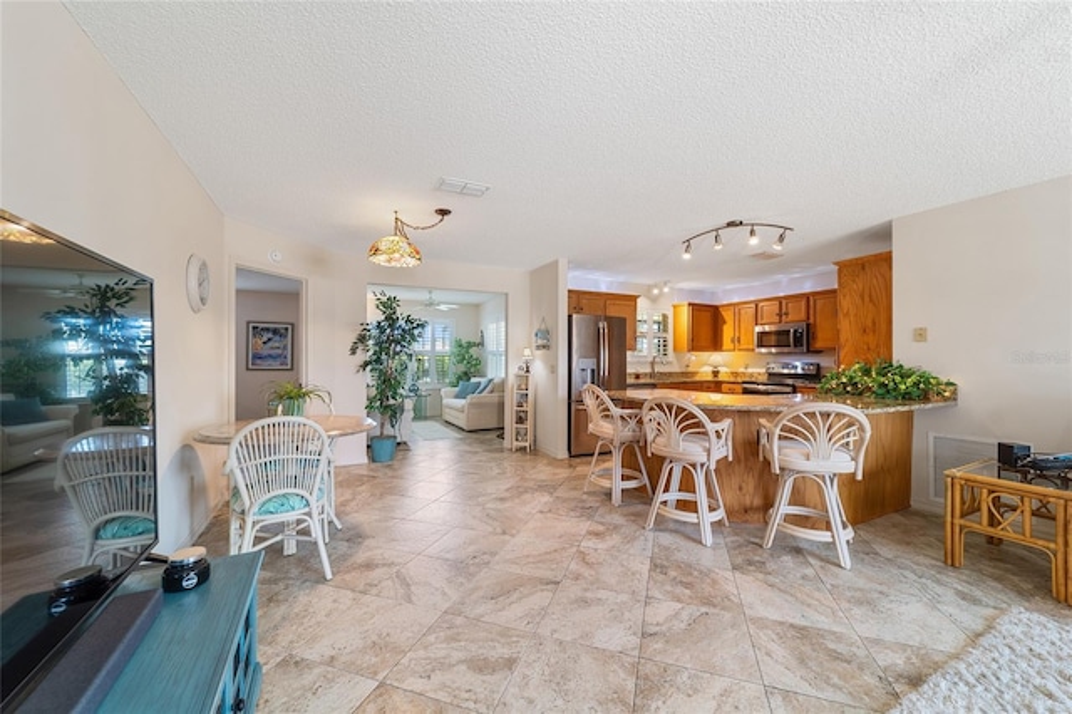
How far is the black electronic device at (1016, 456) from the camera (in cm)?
263.9
